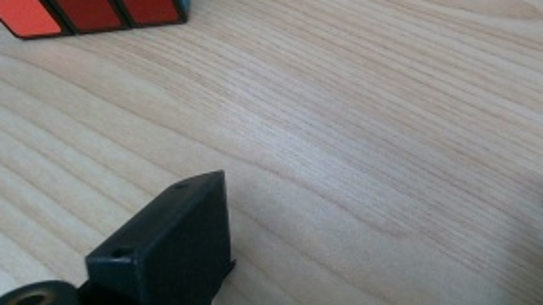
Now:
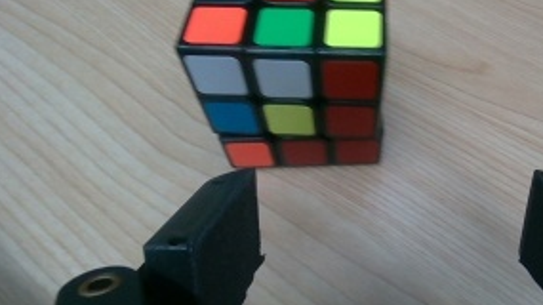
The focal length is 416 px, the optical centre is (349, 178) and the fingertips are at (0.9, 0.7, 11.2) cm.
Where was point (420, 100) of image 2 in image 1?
out of view
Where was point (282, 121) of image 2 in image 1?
out of view
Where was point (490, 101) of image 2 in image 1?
out of view
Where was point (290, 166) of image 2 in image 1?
[84, 33]
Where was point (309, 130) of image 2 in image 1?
out of view
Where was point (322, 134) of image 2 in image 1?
out of view
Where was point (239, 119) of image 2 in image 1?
out of view
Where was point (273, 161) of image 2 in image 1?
[59, 25]
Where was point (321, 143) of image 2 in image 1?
out of view
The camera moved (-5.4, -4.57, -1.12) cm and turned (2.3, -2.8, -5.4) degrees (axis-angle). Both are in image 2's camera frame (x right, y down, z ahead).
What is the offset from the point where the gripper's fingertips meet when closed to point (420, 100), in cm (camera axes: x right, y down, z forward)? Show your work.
In image 1: out of view, so can't triangulate
Depth ≈ 17.1 cm
Right of the camera = (x − centre x) × depth / focal length = (420 − 349) × 17.1 / 416 = 2.9 cm
Down from the camera = (y − centre y) × depth / focal length = (100 − 178) × 17.1 / 416 = -3.2 cm
Offset = (right, down, depth) − fingertips = (2.9, -3.2, 17.1) − (0.9, 0.7, 11.2) = (2.0, -3.9, 5.9) cm
Between the fingers? no
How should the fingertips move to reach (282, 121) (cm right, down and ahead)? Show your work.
In image 1: out of view, so can't triangulate
Depth ≈ 13.0 cm
Right of the camera = (x − centre x) × depth / focal length = (282 − 349) × 13.0 / 416 = -2.1 cm
Down from the camera = (y − centre y) × depth / focal length = (121 − 178) × 13.0 / 416 = -1.8 cm
Offset = (right, down, depth) − fingertips = (-2.1, -1.8, 13.0) − (0.9, 0.7, 11.2) = (-3.0, -2.5, 1.8) cm
Between the fingers? no
